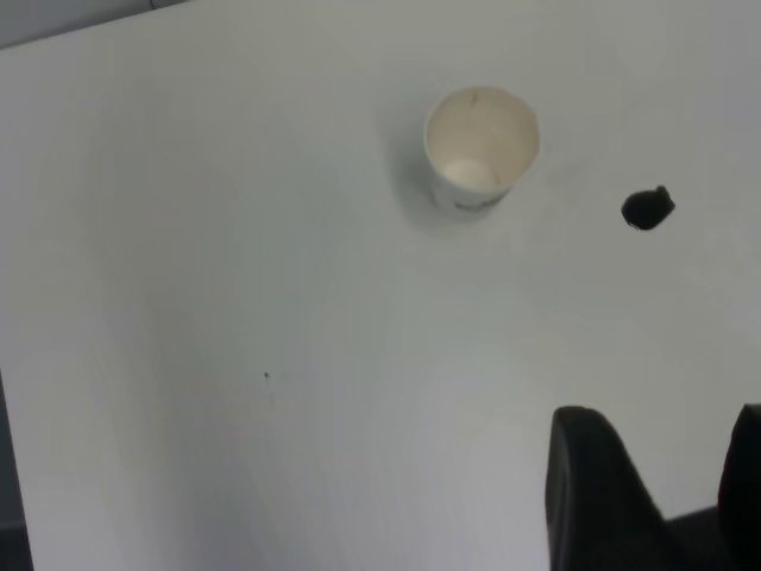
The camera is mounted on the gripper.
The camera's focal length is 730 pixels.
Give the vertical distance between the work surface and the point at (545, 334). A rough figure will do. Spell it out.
zero centimetres
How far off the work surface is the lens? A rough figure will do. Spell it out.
sixty-one centimetres
